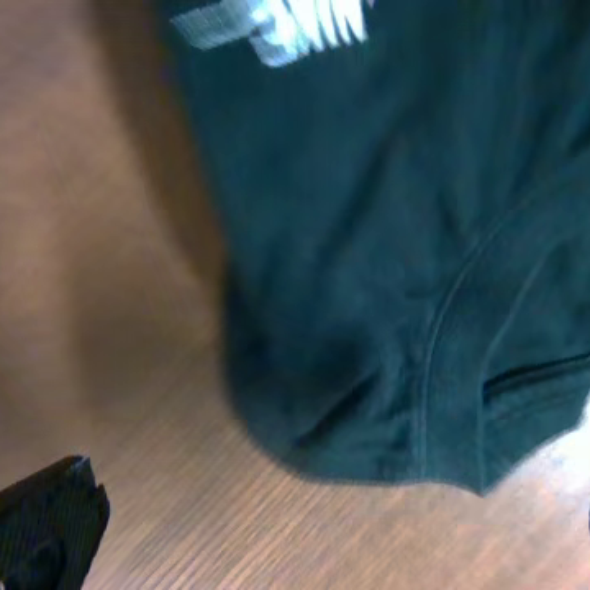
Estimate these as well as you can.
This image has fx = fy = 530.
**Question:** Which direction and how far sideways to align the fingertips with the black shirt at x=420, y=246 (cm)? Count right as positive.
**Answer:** +2.1

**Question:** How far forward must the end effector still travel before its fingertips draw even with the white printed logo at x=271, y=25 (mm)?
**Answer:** 84

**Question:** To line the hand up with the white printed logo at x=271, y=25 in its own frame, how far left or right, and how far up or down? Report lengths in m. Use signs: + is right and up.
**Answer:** -0.021, +0.077

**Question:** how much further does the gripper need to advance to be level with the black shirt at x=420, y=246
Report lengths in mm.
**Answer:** 74

